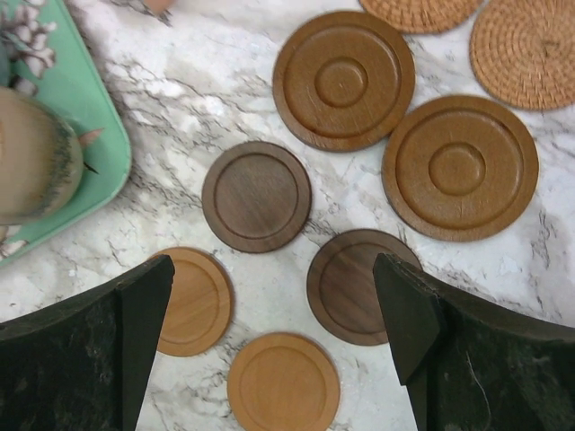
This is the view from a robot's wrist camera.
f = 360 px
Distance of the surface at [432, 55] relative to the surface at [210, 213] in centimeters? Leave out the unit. 21.4
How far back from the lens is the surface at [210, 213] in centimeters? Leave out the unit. 28.7
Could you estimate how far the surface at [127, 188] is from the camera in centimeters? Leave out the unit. 30.5
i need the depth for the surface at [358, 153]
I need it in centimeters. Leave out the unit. 27.9
